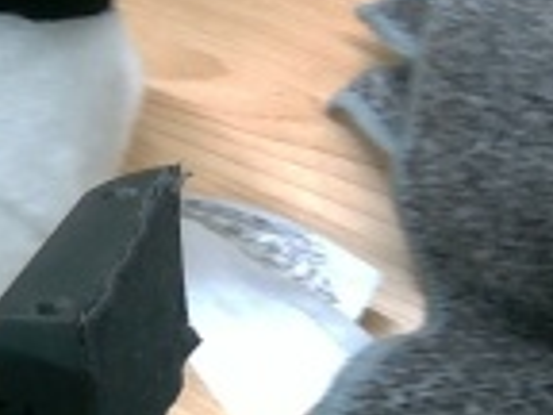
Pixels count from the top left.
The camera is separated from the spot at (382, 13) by 0.217 m.
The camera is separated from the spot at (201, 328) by 0.200 m.
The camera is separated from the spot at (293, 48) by 0.238 m.
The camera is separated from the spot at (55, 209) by 0.177 m.
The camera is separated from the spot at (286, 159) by 0.219 m.
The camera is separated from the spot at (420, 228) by 0.184 m.
